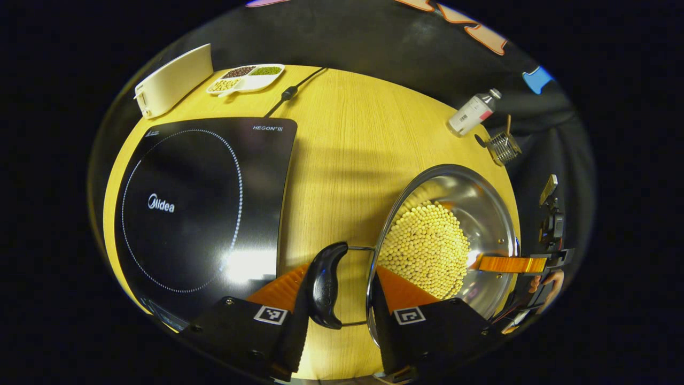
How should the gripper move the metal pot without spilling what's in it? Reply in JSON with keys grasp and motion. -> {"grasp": "close firmly on the black handle", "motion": "lift slowly and keep the pot level"}
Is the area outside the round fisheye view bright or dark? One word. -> Dark
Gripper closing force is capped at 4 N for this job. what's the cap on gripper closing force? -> The gripper closing force is capped at 4 N.
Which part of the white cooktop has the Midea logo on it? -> The cooktop is black, not white, and the Midea logo is inside its ring marking.
Ranking the black induction cooktop at (203, 208) and the bottle at (473, 114) by distance from the camera, which comes out farther? -> The bottle.
Camera distance of the steel pot at (480, 213)? (in millimeters) -> 200 mm.
